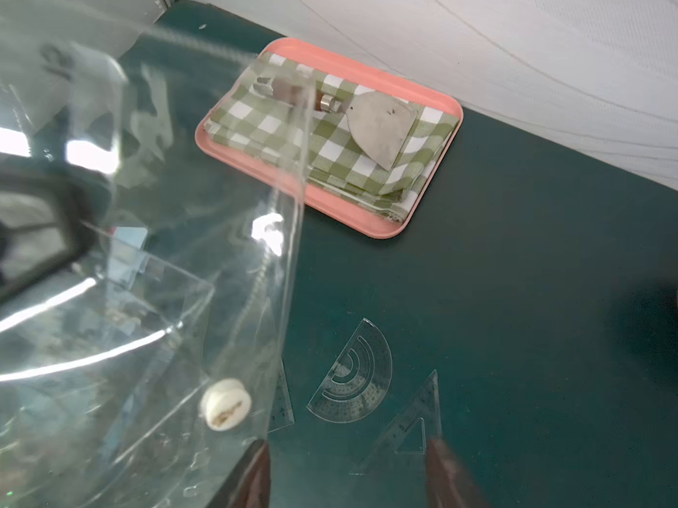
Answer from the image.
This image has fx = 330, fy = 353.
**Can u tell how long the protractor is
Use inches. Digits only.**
3.6

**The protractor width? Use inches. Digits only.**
2.3

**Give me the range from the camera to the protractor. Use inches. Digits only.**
12.8

